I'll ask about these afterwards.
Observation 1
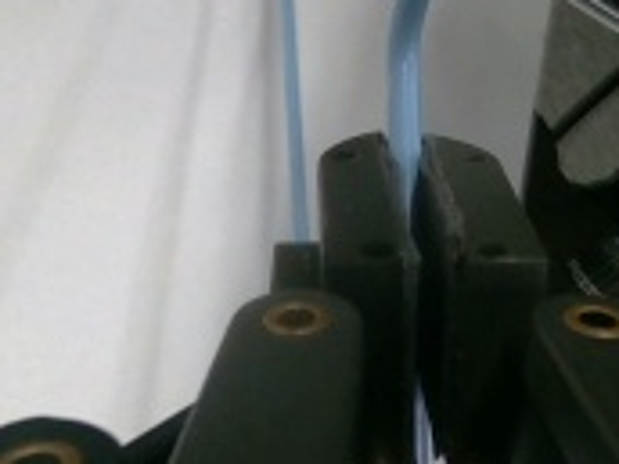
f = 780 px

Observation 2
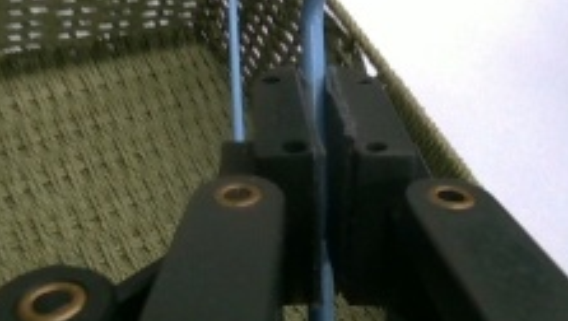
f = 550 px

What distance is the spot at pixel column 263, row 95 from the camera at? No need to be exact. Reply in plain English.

From the viewpoint of this photo, the spot at pixel column 263, row 95 is 11cm away.

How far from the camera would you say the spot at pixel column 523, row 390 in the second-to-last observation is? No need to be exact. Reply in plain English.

Judging by eye, the spot at pixel column 523, row 390 in the second-to-last observation is 9cm from the camera.

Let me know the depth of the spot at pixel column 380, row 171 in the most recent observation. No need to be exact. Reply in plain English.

The spot at pixel column 380, row 171 in the most recent observation sits 9cm from the camera.

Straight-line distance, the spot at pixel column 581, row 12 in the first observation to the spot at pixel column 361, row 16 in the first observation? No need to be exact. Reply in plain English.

The real-world distance between the spot at pixel column 581, row 12 in the first observation and the spot at pixel column 361, row 16 in the first observation is approximately 128cm.

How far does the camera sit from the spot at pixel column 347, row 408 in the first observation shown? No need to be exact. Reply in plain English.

The z-distance from the camera to the spot at pixel column 347, row 408 in the first observation shown is 7cm.

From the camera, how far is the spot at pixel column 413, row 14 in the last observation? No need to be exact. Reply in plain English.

The distance from the camera to the spot at pixel column 413, row 14 in the last observation is 52cm.

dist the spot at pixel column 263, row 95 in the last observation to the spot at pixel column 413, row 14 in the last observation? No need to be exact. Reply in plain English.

From the spot at pixel column 263, row 95 in the last observation to the spot at pixel column 413, row 14 in the last observation it is 45cm.

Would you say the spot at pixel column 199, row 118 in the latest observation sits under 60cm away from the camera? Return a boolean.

True

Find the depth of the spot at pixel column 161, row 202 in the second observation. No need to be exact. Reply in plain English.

The distance from the camera to the spot at pixel column 161, row 202 in the second observation is 31cm.

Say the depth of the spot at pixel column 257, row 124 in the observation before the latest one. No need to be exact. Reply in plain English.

The scene depth at the spot at pixel column 257, row 124 in the observation before the latest one is 26cm.

